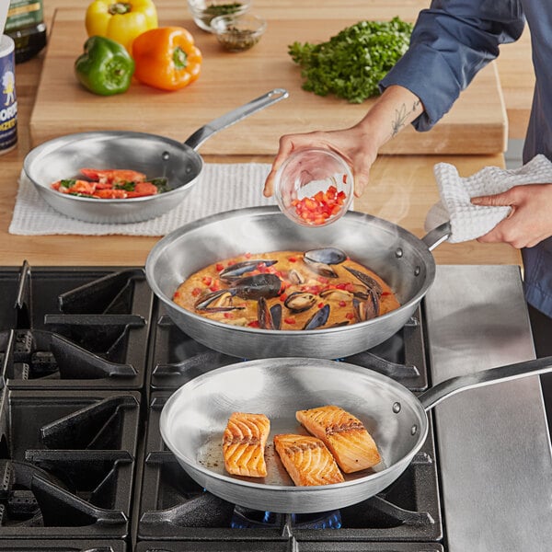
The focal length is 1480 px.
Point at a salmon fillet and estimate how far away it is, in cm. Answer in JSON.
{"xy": [341, 436], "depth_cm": 134.5}
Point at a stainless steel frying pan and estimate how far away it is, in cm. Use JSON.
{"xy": [286, 235], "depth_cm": 162.9}
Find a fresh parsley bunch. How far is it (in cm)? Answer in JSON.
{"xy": [352, 59], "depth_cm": 190.4}
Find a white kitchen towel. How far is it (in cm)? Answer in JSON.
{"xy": [195, 205], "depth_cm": 179.8}
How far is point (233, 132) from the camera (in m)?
1.880
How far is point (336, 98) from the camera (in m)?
1.929
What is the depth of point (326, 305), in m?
1.525
